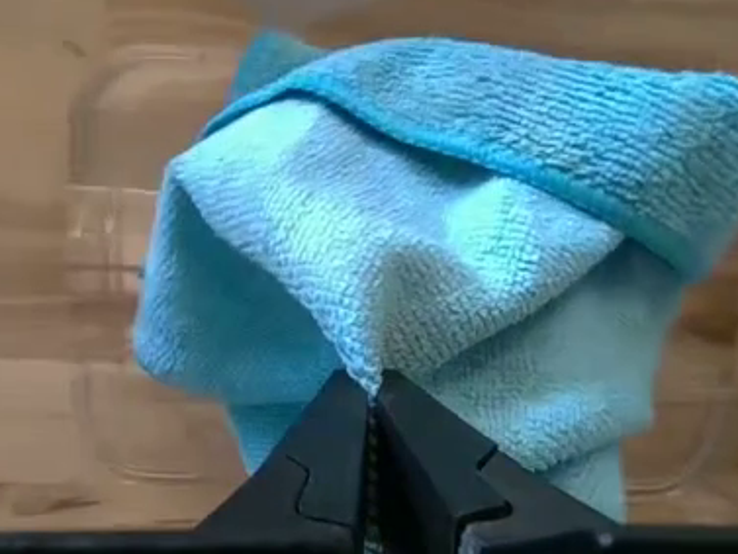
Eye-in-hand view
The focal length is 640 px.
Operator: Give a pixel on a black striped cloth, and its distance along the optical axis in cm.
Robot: I don't see a black striped cloth.
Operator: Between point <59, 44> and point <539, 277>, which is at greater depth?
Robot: Point <59, 44> is the more distant one.
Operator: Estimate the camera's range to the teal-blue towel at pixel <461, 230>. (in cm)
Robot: It's about 12.7 cm away.
